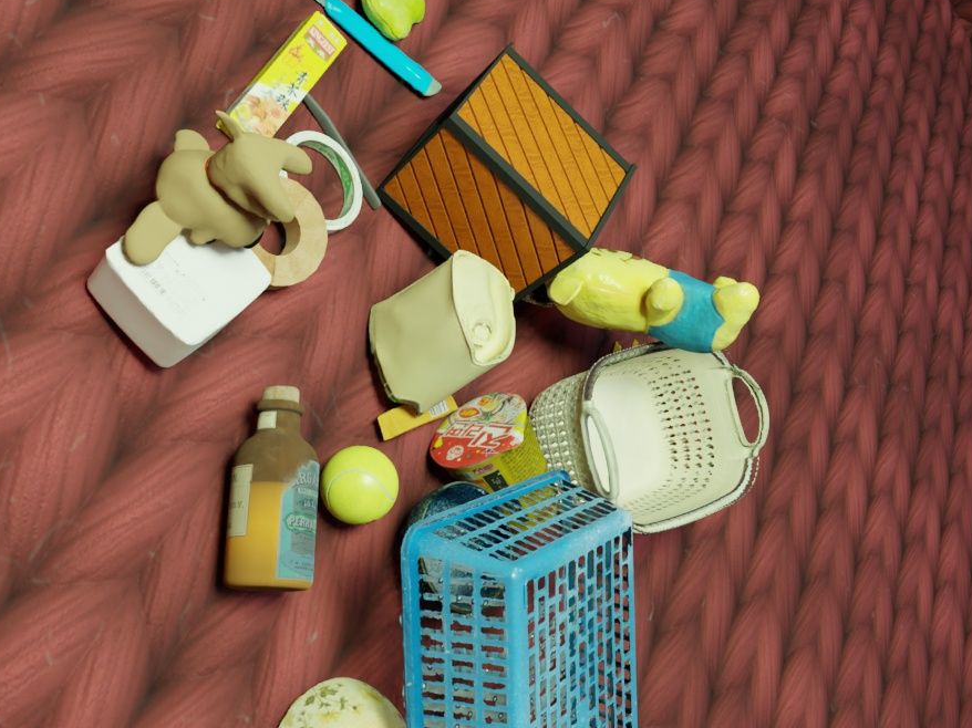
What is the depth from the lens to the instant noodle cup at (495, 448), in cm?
96.4
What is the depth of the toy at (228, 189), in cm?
73.3
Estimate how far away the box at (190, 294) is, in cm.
78.1
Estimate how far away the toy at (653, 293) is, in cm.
101.5
